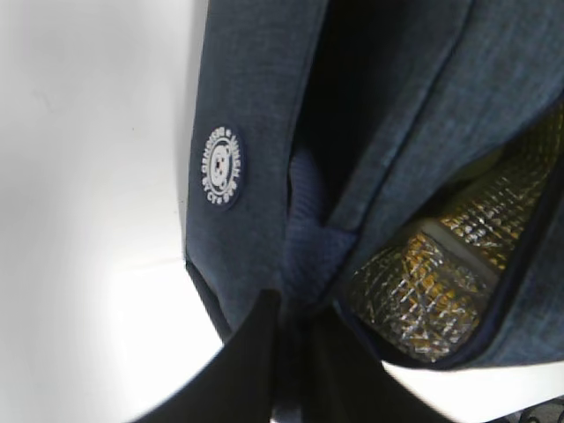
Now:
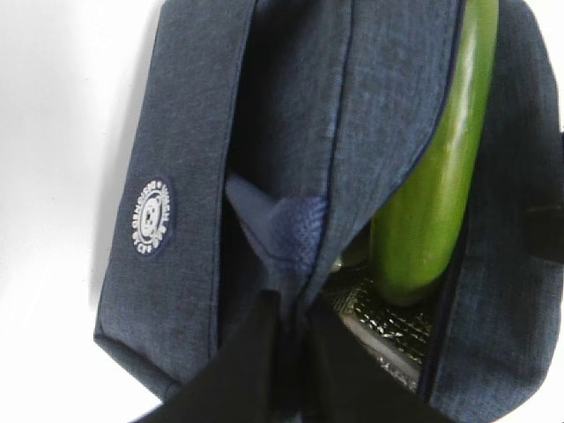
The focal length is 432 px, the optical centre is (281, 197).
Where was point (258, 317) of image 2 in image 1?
on the gripper
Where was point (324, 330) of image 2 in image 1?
on the gripper
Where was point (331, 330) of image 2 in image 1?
on the gripper
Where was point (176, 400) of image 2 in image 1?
on the gripper
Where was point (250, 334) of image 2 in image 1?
on the gripper
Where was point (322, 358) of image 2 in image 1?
on the gripper
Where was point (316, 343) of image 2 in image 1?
on the gripper
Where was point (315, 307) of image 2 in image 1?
on the gripper
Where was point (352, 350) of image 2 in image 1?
on the gripper
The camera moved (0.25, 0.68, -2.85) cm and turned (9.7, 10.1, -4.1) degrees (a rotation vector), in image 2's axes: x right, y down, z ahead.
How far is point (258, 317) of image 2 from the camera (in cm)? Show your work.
In image 1: it moves with the camera, so can't triangulate
Depth by eye ≈ 9.8 cm
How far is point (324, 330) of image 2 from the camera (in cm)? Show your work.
In image 1: it moves with the camera, so can't triangulate
Depth by eye ≈ 9.4 cm
